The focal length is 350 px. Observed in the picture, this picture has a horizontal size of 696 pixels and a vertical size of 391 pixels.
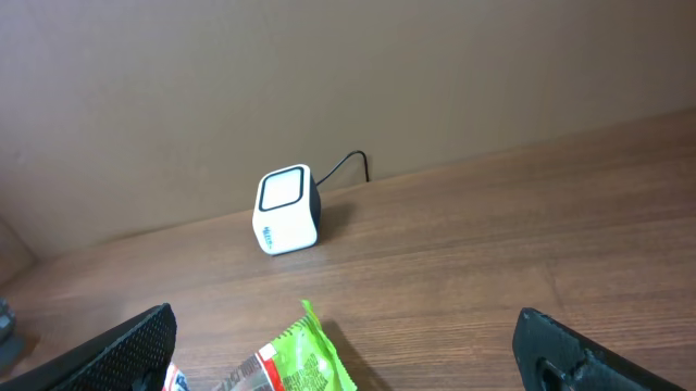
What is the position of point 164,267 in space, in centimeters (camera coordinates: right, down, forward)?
(-31.0, 12.7, 60.4)

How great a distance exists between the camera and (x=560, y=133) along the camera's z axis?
0.547 meters

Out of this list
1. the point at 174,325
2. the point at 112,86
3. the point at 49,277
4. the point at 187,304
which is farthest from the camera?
the point at 49,277

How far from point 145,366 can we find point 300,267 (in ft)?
1.272

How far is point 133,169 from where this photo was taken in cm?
71.8

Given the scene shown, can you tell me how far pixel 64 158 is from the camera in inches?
28.79

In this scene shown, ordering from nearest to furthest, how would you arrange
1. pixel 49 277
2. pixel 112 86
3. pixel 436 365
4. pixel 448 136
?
pixel 436 365 < pixel 448 136 < pixel 112 86 < pixel 49 277

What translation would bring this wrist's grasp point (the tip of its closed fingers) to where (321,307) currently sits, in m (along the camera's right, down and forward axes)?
(-0.025, 0.089, 0.288)

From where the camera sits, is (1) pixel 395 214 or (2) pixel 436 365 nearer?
(2) pixel 436 365

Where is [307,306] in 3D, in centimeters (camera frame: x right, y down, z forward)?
(-3.6, 10.8, 33.8)

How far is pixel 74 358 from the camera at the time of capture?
6.4 centimetres

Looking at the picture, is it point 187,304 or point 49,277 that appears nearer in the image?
point 187,304

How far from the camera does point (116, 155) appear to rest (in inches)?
27.84

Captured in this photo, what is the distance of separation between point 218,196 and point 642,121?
72.8 cm

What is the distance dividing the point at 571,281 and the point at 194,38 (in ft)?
2.008

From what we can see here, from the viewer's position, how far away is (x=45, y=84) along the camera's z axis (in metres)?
0.654

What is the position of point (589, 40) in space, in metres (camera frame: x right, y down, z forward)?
(0.337, -0.211, 0.480)

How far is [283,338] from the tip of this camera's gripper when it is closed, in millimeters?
230

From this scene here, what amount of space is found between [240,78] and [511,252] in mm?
485

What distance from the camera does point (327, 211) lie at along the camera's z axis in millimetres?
587

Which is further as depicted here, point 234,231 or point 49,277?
point 49,277

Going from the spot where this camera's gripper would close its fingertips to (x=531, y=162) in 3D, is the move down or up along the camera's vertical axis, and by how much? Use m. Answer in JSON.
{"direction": "up", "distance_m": 0.081}

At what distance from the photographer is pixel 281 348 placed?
0.957 feet

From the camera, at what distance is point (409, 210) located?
50.4 centimetres

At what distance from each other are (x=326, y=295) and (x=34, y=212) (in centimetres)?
82.9

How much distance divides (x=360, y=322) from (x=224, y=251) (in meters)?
0.320

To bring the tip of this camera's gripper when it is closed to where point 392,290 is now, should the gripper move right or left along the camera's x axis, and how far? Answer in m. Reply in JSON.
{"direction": "right", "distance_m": 0.050}
